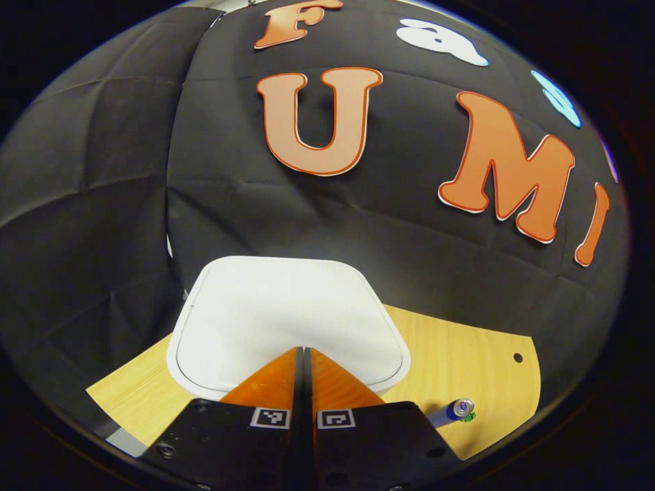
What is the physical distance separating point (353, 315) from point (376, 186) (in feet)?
1.234

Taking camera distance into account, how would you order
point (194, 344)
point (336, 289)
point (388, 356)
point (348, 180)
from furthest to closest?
point (348, 180) → point (336, 289) → point (388, 356) → point (194, 344)

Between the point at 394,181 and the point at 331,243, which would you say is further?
the point at 331,243

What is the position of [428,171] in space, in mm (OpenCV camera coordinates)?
(231, -187, 430)

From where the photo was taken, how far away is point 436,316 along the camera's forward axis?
623mm

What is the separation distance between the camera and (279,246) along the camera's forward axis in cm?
70.1

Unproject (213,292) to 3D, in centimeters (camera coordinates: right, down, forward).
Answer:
(-11.7, 5.6, 19.9)

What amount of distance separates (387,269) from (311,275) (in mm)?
378

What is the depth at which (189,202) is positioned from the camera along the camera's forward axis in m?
0.629

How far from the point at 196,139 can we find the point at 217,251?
1.532 feet

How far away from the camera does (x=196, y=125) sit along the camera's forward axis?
499 mm

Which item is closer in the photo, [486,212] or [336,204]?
[486,212]

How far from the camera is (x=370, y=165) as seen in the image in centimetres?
47.2

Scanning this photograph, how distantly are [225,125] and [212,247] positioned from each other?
495 millimetres

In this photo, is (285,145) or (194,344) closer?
(194,344)

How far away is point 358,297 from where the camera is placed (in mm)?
251

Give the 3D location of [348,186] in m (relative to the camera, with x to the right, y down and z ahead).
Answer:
(0.055, -0.164, 0.518)

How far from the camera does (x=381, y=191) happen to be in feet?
1.631

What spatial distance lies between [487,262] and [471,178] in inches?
9.87

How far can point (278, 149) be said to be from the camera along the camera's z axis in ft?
1.729

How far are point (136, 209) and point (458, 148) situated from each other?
909mm

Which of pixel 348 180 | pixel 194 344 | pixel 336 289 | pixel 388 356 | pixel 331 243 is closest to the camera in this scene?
pixel 194 344

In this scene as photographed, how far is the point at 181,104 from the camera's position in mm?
455
